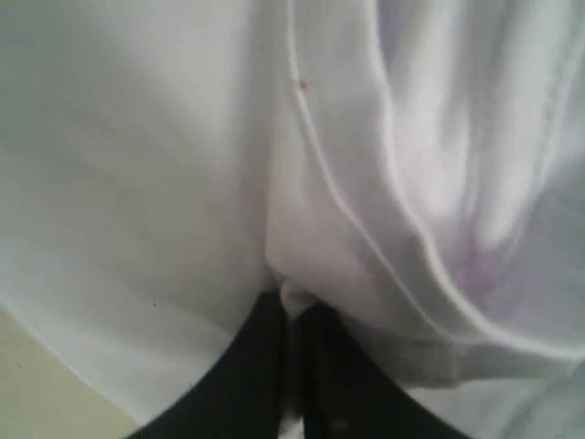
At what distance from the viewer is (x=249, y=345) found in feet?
0.292

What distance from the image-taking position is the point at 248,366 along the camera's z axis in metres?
0.082

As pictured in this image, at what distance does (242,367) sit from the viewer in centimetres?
8.1

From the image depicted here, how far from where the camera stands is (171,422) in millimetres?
64

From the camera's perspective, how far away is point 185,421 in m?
0.064

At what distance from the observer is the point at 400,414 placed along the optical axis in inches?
2.63

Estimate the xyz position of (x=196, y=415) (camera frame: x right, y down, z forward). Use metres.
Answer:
(-0.014, 0.031, 0.066)

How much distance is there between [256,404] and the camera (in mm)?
69

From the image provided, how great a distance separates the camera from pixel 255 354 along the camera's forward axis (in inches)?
3.37

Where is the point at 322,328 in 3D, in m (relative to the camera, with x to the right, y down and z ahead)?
(0.007, 0.027, 0.096)

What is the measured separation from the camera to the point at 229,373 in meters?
0.079
